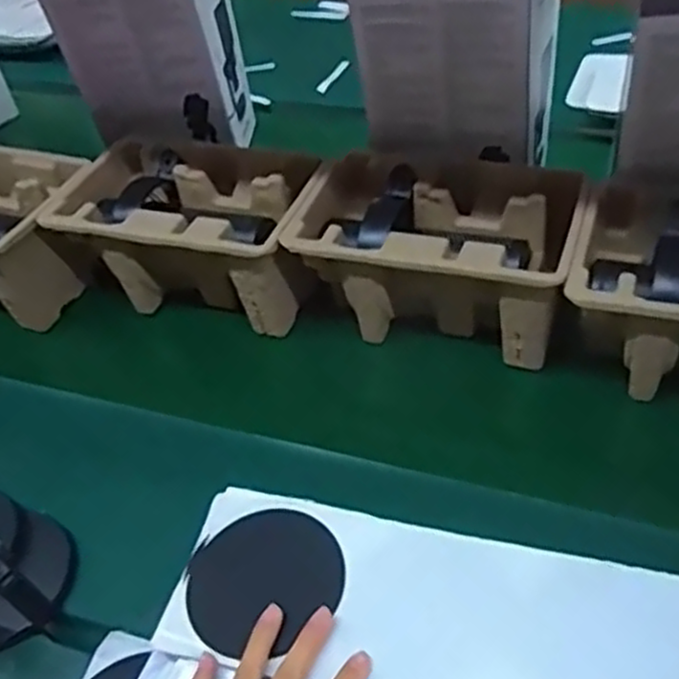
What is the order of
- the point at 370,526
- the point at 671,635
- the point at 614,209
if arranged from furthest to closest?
the point at 614,209
the point at 370,526
the point at 671,635

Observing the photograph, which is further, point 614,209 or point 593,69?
point 593,69

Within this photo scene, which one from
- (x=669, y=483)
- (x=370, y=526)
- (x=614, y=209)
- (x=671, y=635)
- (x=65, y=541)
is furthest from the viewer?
(x=669, y=483)

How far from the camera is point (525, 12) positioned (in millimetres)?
598

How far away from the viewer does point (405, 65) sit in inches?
25.92

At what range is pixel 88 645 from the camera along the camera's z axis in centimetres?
48.3

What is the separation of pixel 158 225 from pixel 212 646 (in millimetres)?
347

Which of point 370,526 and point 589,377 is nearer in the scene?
point 370,526

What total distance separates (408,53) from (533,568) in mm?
448

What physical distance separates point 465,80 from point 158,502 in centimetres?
43.9

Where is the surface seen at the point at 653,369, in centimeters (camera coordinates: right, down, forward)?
(23.4, 2.3, 53.2)

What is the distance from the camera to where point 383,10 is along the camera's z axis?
2.068 feet

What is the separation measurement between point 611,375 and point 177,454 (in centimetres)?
36.3

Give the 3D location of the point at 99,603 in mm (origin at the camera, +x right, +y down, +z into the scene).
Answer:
(-181, 202, 567)

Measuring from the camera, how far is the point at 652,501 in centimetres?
67.5

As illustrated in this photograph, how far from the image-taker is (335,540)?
0.453m

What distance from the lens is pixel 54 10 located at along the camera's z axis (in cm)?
77.3

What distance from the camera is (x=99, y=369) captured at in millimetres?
876

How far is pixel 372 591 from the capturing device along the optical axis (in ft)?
1.396

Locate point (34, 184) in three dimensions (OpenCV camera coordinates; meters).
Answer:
(-0.278, -0.142, 0.708)

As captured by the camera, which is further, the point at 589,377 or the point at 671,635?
the point at 589,377

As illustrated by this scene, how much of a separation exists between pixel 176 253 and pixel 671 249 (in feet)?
1.302

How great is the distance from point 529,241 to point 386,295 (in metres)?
0.125
